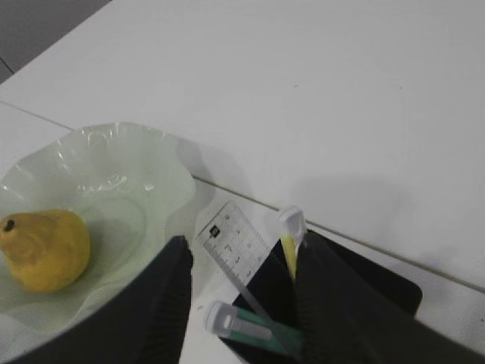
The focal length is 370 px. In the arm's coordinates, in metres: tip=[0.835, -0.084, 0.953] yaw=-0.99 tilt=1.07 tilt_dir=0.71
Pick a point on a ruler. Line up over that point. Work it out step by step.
Ruler: pixel (229, 238)
Going straight down, the gripper lands at: (277, 314)
Error right in the picture ≈ -0.018 m
Error up in the picture ≈ 0.030 m
Picture right, in the arm's axes = (cos(yaw), sin(yaw)) = (cos(-0.99), sin(-0.99)) = (0.549, -0.836)
Picture up, in the arm's axes = (-sin(yaw), cos(yaw)) = (0.836, 0.549)
Move = error right × picture right + error up × picture up = -0.018 × (0.549, -0.836) + 0.030 × (0.836, 0.549) = (0.015, 0.032) m
Goal = tip + move = (0.835, -0.084) + (0.015, 0.032) = (0.850, -0.052) m
Length of the move = √(0.015² + 0.032²) = 0.035 m
Lined up to begin with (within 0.02 m)? 0.035 ≥ 0.02, so no
